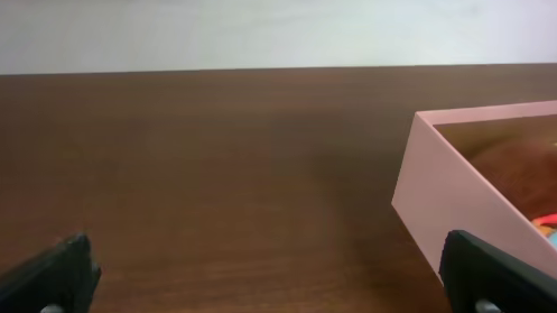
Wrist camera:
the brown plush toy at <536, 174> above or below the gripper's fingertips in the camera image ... above
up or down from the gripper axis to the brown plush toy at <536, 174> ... down
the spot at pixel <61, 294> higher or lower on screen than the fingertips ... lower
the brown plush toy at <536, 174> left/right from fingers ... right 205 millimetres
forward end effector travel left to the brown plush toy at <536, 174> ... 163 millimetres
